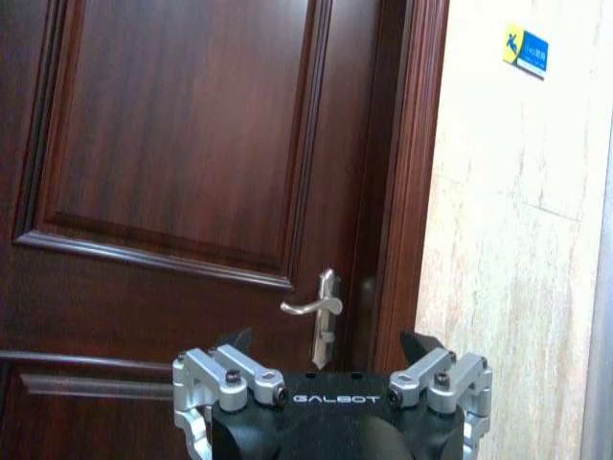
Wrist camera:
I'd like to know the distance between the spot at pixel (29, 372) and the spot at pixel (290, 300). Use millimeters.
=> 414
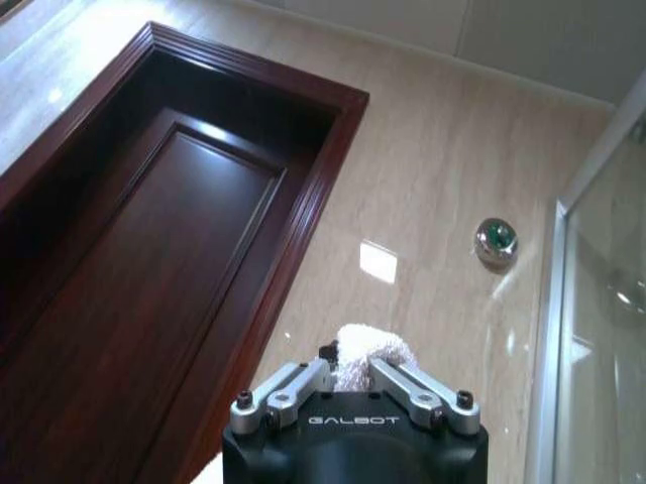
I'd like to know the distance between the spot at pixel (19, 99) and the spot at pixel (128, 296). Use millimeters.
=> 651
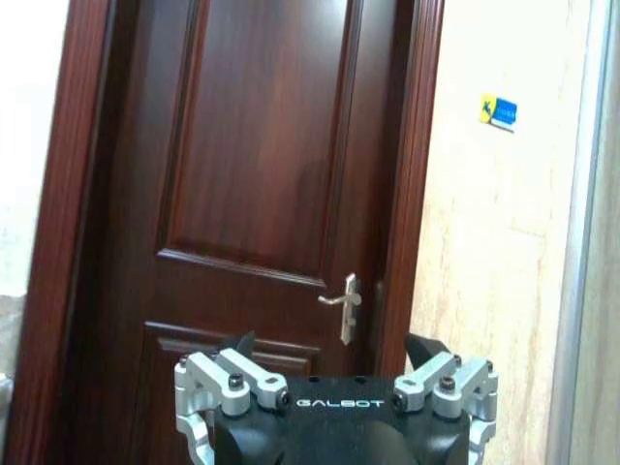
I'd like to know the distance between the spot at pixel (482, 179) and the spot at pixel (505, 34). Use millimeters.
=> 319
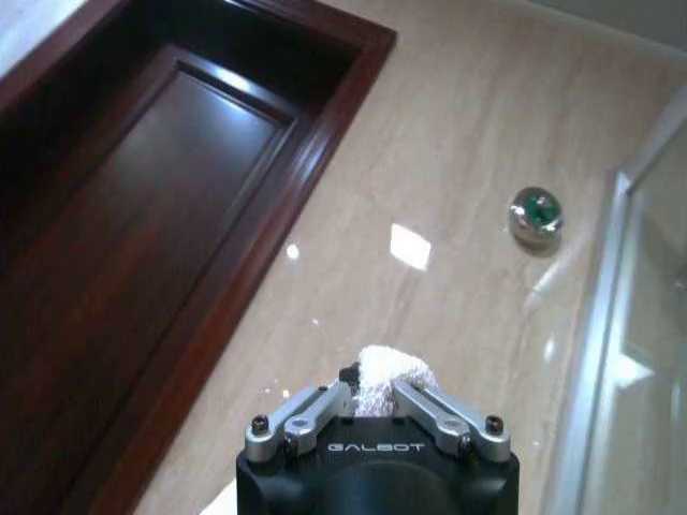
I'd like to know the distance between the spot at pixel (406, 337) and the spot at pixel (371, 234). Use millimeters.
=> 160
